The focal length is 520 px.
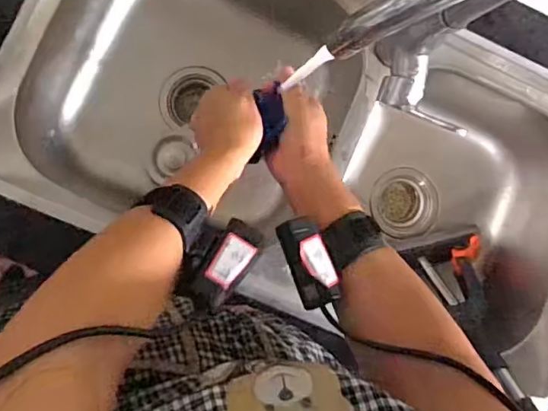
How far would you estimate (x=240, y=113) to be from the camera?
0.474 m

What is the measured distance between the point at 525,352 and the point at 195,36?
60.2cm

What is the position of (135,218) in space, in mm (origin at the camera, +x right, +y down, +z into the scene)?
(-97, 6, 371)

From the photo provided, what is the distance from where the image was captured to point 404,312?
1.397ft

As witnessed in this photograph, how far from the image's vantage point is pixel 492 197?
2.614 feet

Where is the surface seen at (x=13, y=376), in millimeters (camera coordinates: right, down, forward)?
(-124, 79, 264)

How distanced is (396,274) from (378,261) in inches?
0.70

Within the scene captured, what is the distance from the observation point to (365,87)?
24.65 inches

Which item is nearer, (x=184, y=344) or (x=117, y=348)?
(x=117, y=348)

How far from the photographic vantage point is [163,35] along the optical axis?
0.746m

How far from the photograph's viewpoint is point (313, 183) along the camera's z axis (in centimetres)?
48.4

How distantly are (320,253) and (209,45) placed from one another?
461mm

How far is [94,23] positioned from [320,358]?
0.528 meters

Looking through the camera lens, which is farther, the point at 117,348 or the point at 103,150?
the point at 103,150

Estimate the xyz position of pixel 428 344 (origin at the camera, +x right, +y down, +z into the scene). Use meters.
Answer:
(0.115, 0.100, 0.413)

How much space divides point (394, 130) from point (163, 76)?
0.363 m

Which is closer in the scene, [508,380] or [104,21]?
[508,380]

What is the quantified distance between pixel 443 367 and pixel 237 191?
37.3 cm

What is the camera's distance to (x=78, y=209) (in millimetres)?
608

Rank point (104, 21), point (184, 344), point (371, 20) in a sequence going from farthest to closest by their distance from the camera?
point (104, 21)
point (184, 344)
point (371, 20)

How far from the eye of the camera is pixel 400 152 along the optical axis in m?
0.814

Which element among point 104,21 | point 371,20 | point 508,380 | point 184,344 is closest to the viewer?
point 371,20

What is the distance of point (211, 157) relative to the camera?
0.455 m
